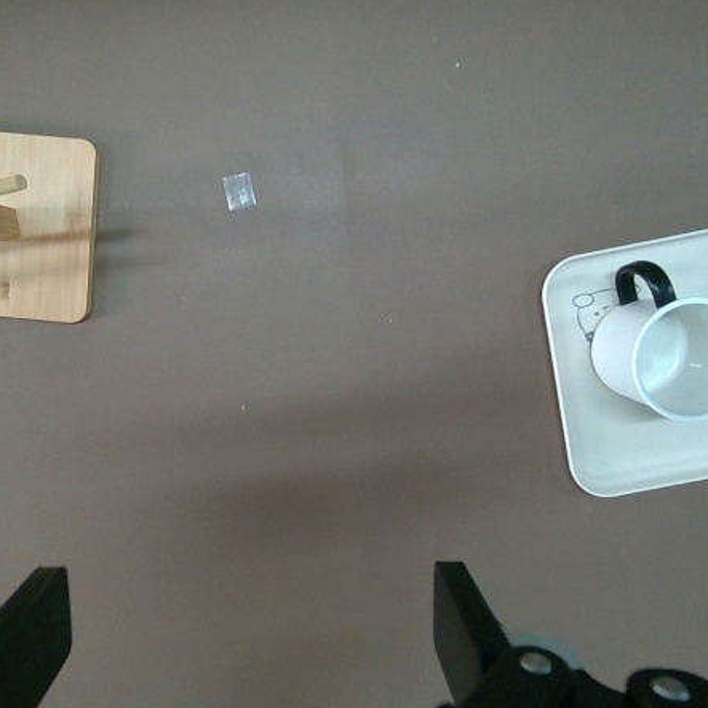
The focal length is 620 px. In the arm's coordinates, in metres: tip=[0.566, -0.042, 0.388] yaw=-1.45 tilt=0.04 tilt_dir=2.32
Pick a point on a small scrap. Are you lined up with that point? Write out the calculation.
Small scrap: pixel (238, 192)
Spot straight below the gripper: (298, 365)
Error right in the picture: about -0.048 m
Error up in the picture: about 0.151 m
Picture right, in the arm's axes = (cos(yaw), sin(yaw)) = (cos(-1.45), sin(-1.45)) = (0.121, -0.993)
Picture up, in the arm's axes = (-sin(yaw), cos(yaw)) = (0.993, 0.121)
Move = error right * picture right + error up * picture up = -0.048 * (0.121, -0.993) + 0.151 * (0.993, 0.121) = (0.144, 0.066) m
Target = tip + move = (0.566, -0.042) + (0.144, 0.066) = (0.710, 0.024) m
Length of the move = sqrt(0.144^2 + 0.066^2) = 0.158 m
Lined up (within 0.02 m)? 0.158 >= 0.02, so no
